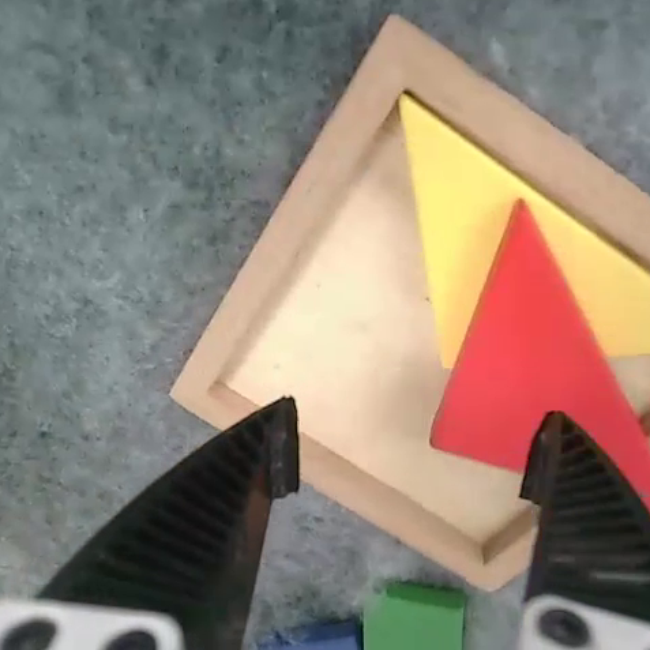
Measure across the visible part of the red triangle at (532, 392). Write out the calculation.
Physical size ≈ 5.0 cm
Edges: (432, 445), (604, 356)
Apparent size = √((604 − 432)² + (445 − 356)²) = 194 px
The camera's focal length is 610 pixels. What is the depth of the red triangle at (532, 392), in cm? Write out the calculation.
Depth = focal length × physical size ÷ apparent size = 610 × 5.0 ÷ 194 = 15.7 cm
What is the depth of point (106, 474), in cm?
22.1
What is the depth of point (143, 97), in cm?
15.3
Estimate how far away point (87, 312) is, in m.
0.188
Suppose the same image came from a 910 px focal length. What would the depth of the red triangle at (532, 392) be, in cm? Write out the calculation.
Depth = focal length × physical size ÷ apparent size = 910 × 5.0 ÷ 194 = 23.5 cm
